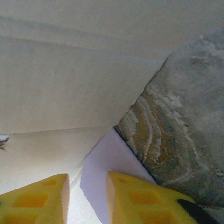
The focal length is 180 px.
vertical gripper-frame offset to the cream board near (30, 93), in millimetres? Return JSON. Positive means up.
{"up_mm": 53}

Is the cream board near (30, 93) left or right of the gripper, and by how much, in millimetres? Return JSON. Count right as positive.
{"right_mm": -19}

